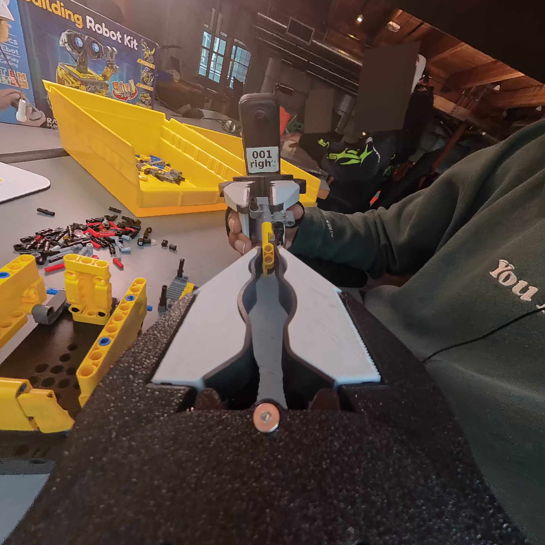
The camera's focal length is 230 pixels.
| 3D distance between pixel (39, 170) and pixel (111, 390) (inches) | 18.6 |
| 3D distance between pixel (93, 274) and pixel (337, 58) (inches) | 247.4 |
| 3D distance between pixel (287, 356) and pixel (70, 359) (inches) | 6.2 |
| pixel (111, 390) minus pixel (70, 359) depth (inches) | -3.4 |
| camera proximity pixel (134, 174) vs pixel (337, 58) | pixel (134, 174) |
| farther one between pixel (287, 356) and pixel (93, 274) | pixel (93, 274) |
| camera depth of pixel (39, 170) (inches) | 13.9 |
